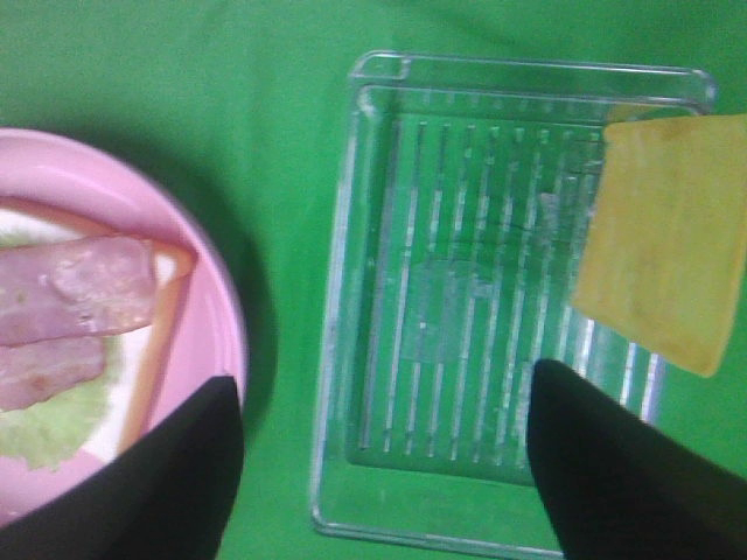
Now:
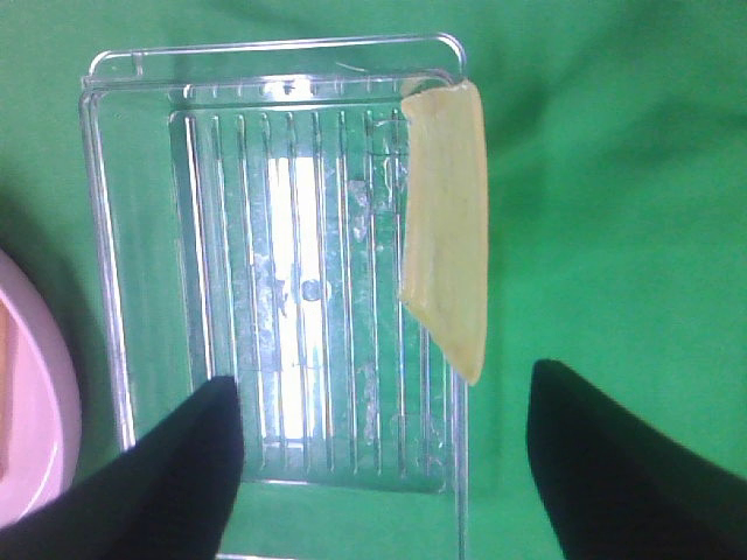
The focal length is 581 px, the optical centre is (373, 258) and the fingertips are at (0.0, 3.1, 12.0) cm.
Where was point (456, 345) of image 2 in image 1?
[673, 345]
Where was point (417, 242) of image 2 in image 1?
[605, 253]
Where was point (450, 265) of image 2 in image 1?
[668, 273]
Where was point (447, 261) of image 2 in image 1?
[663, 270]
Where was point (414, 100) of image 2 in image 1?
[635, 126]
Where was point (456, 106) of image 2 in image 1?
[708, 135]
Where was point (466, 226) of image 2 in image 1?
[705, 239]
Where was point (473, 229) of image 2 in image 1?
[721, 244]
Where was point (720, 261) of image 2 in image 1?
out of view
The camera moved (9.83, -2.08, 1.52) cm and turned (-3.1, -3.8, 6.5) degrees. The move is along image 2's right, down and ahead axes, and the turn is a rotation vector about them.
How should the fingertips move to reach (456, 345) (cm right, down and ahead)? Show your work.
In image 1: (673, 345)
Lens distortion: small
Without the rotation = (673, 345) rotated by (3.1, 3.8, -6.5) degrees = (728, 278)
Parallax in x = 728 − 456 = 272 px
Pixels from centre = 728 − 373 = 355 px
Depth = (focal length × move right − pixels from centre × move ahead) / parallax = (581 × 9.83 − 355 × 1.52) / 272 = (5711.23 − 539.6) / 272 = 5171.63 / 272 = 19.0 cm
Right of the camera = (x − centre x) × depth / focal length = (456 − 373) × 19.0 / 581 = 2.7 cm
Down from the camera = (y − centre y) × depth / focal length = (345 − 258) × 19.0 / 581 = 2.8 cm
Offset = (right, down, depth) − fingertips = (2.7, 2.8, 19.0) − (0.0, 3.1, 12.0) = (2.7, -0.3, 7.0) cm
Between the fingers? no
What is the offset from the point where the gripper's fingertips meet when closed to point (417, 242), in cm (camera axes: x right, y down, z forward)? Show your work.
In image 1: (605, 253)
Lens distortion: small
Without the rotation = (605, 253) rotated by (3.1, 3.8, -6.5) degrees = (648, 192)
Parallax in x = 648 − 417 = 231 px
Pixels from centre = 648 − 373 = 275 px
Depth = (focal length × move right − pixels from centre × move ahead) / parallax = (581 × 9.83 − 275 × 1.52) / 231 = (5711.23 − 418) / 231 = 5293.23 / 231 = 22.9 cm
Right of the camera = (x − centre x) × depth / focal length = (417 − 373) × 22.9 / 581 = 1.7 cm
Down from the camera = (y − centre y) × depth / focal length = (242 − 258) × 22.9 / 581 = -0.6 cm
Offset = (right, down, depth) − fingertips = (1.7, -0.6, 22.9) − (0.0, 3.1, 12.0) = (1.7, -3.7, 10.9) cm
Between the fingers? no
